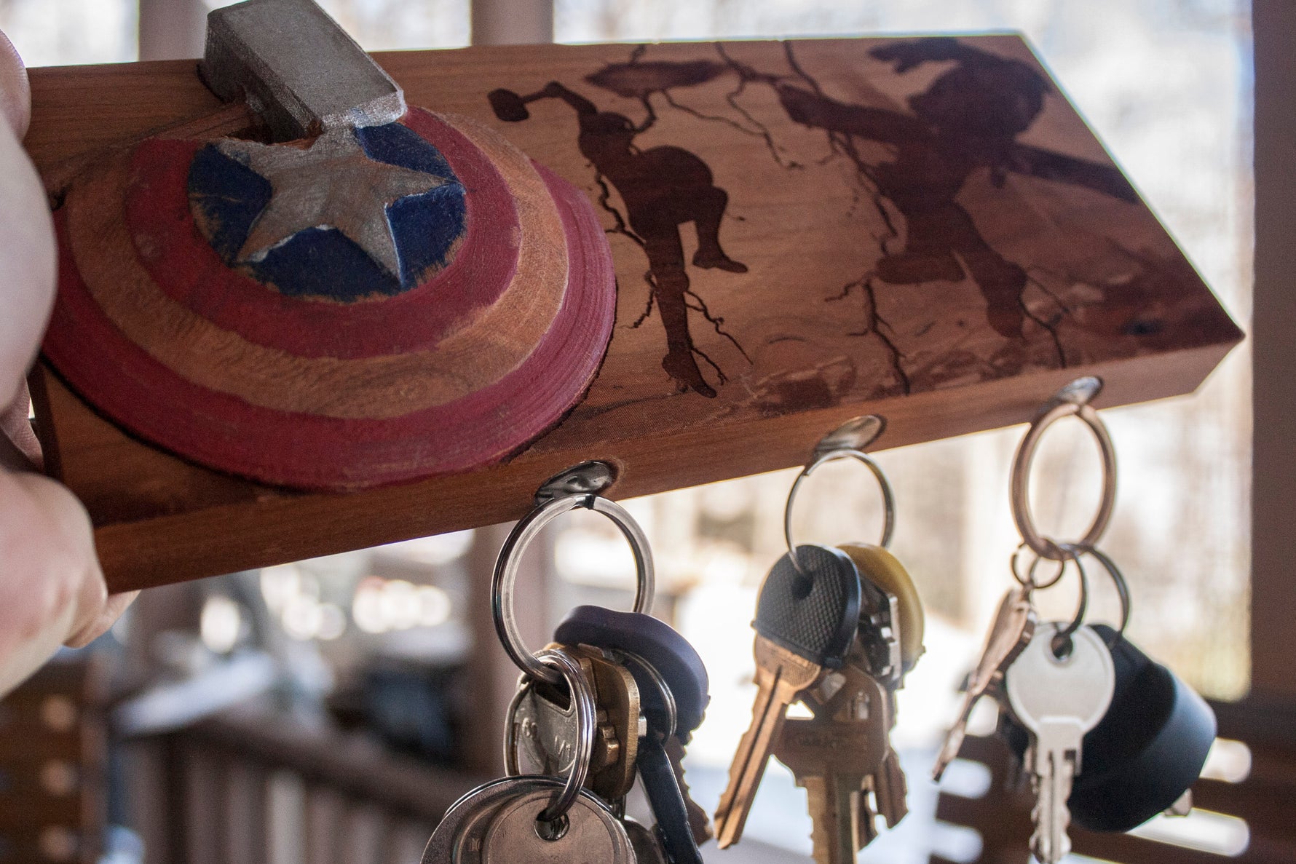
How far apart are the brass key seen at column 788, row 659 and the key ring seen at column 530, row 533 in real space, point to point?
I'd say 6.8 centimeters.

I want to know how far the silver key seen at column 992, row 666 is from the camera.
I'd estimate 28.5 centimeters.

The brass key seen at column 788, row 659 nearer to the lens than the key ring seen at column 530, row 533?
No

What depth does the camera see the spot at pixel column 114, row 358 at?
18.7 centimeters or so.

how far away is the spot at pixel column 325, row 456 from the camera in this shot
Close to 19.0 centimeters.

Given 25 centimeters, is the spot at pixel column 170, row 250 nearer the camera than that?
Yes

